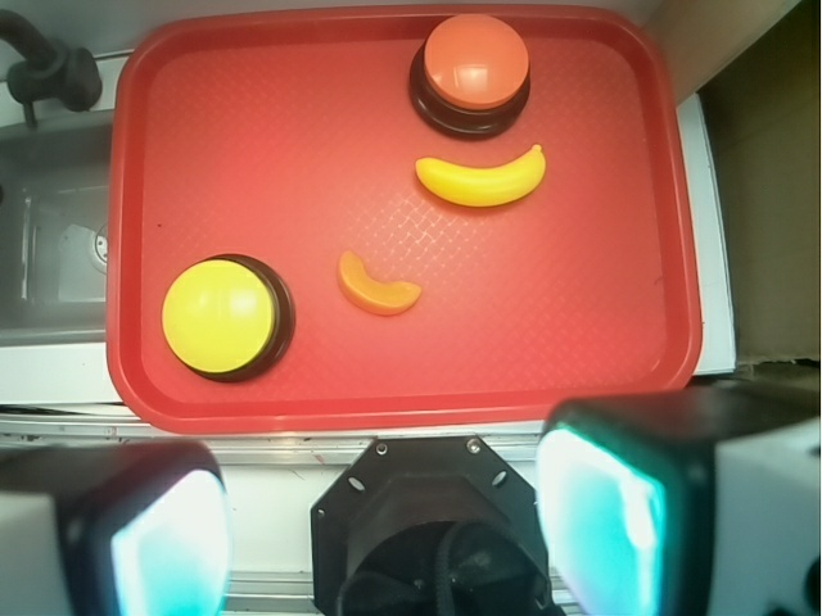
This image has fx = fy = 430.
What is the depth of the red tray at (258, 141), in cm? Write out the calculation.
True span ≈ 40.1 cm
Opposite edges: (109, 227), (686, 206)
Span in the image = √((686 − 109)² + (227 − 206)²) = 577 px
Distance = focal length × true span / span in the image = 430 × 40.1 / 577 = 29.9 cm
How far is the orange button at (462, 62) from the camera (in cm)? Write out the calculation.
True span ≈ 7.1 cm
Opposite edges: (423, 62), (528, 62)
Span in the image = 528 − 423 = 105 px
Distance = focal length × true span / span in the image = 430 × 7.1 / 105 = 29.1 cm
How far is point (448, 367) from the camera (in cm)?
28.9
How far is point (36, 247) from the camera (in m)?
0.31
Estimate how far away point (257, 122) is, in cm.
30.1
